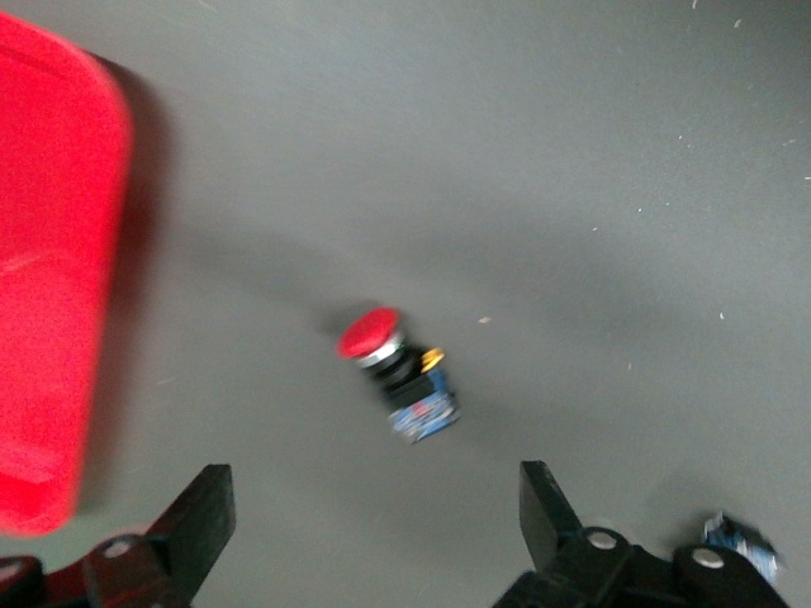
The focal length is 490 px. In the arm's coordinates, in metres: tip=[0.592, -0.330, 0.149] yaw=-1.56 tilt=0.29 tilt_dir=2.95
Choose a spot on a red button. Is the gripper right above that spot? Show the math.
Red button: pixel (370, 332)
Where the gripper would land: (406, 323)
Error right in the image ≈ -0.019 m
Error up in the image ≈ 0.003 m
Image right, in the arm's axes = (cos(yaw), sin(yaw)) = (cos(-1.56), sin(-1.56)) = (0.011, -1.000)
Image up, in the arm's axes = (-sin(yaw), cos(yaw)) = (1.000, 0.011)
Move = error right × image right + error up × image up = -0.019 × (0.011, -1.000) + 0.003 × (1.000, 0.011) = (0.003, 0.019) m
Goal = tip + move = (0.592, -0.330) + (0.003, 0.019) = (0.595, -0.311) m
Distance to move = √(0.003² + 0.019²) = 0.019 m
Lined up (within 0.02 m)? 0.019 < 0.02, so yes
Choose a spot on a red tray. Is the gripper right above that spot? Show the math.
Red tray: pixel (66, 132)
Where the gripper would land: (406, 323)
Error right in the image ≈ -0.185 m
Error up in the image ≈ 0.114 m
Image right, in the arm's axes = (cos(yaw), sin(yaw)) = (cos(-1.56), sin(-1.56)) = (0.011, -1.000)
Image up, in the arm's axes = (-sin(yaw), cos(yaw)) = (1.000, 0.011)
Move = error right × image right + error up × image up = -0.185 × (0.011, -1.000) + 0.114 × (1.000, 0.011) = (0.112, 0.186) m
Goal = tip + move = (0.592, -0.330) + (0.112, 0.186) = (0.704, -0.144) m
Distance to move = √(0.112² + 0.186²) = 0.217 m
Lined up (within 0.02 m)? 0.217 ≥ 0.02, so no
